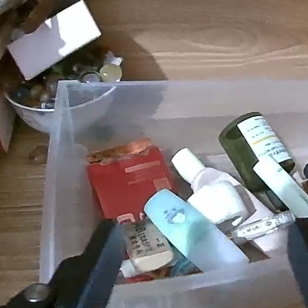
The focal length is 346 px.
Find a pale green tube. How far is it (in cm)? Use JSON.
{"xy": [284, 189], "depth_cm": 22.6}
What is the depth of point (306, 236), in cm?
10.0
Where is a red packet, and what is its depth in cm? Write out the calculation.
Pixel: (128, 176)
Opposite edges: (94, 192), (168, 171)
Size in the image = sqrt((168 - 94)**2 + (192 - 171)**2) = 77 px
Physical size ~ 5.4 cm
Depth = focal length * physical size / size in the image = 346 * 5.4 / 77 = 24.3 cm
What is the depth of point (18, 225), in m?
0.22
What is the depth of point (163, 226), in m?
0.20
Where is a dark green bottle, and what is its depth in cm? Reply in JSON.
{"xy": [257, 136], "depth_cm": 25.6}
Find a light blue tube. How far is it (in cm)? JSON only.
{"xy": [184, 224], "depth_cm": 19.6}
